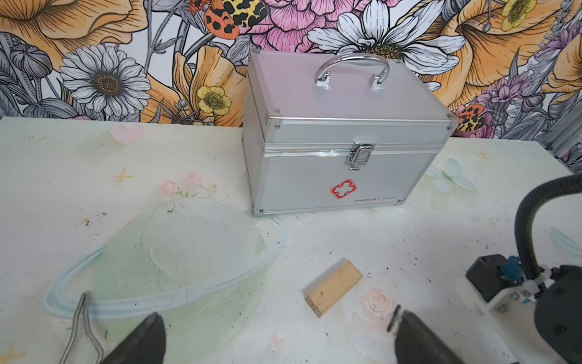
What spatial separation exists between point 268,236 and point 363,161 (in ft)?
0.513

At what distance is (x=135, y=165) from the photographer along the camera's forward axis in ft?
1.388

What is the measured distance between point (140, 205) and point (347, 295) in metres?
0.295

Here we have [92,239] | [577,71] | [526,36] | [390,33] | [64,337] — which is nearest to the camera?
[64,337]

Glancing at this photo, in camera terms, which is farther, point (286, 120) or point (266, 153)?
point (266, 153)

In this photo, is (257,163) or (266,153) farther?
(257,163)

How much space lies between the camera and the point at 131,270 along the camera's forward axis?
324 millimetres

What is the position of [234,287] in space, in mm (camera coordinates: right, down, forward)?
(-68, 115, 336)

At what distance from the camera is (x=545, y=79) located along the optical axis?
600mm

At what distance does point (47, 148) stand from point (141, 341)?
471 mm

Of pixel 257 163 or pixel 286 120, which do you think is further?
pixel 257 163

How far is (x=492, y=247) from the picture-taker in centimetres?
45.5

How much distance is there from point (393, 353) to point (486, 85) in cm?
53.2

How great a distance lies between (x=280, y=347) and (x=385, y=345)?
0.392 feet

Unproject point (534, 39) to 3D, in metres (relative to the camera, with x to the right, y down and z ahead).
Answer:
(0.451, -0.247, 0.528)

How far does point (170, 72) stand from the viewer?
44.9 cm

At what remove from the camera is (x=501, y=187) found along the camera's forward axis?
0.558 meters

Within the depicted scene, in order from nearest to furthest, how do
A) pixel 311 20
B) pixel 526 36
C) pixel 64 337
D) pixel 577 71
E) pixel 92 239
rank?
pixel 64 337, pixel 92 239, pixel 311 20, pixel 526 36, pixel 577 71

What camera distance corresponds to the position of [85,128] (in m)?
0.450

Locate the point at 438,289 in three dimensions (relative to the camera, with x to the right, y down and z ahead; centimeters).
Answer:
(19.6, 13.3, 38.8)

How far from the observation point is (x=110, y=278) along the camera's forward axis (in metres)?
0.314

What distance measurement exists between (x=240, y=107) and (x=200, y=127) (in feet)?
0.267

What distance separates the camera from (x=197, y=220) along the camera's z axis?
38.3cm
